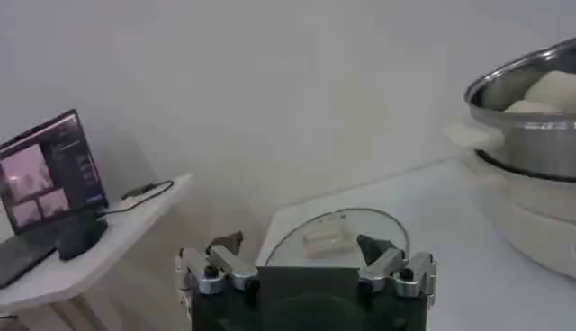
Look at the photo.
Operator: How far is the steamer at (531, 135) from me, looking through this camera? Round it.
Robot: about 11 inches
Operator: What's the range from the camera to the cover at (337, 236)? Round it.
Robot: about 22 inches
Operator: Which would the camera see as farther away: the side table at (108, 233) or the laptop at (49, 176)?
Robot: the laptop
